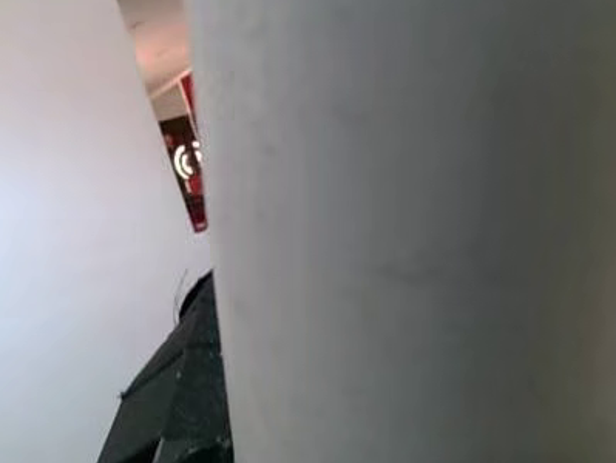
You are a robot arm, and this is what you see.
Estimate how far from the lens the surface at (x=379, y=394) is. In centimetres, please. Around 5.3 centimetres.
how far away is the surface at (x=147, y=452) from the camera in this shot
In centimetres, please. Around 6.4 centimetres.
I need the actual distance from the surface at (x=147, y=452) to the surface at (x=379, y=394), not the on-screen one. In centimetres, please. Around 2.5 centimetres.
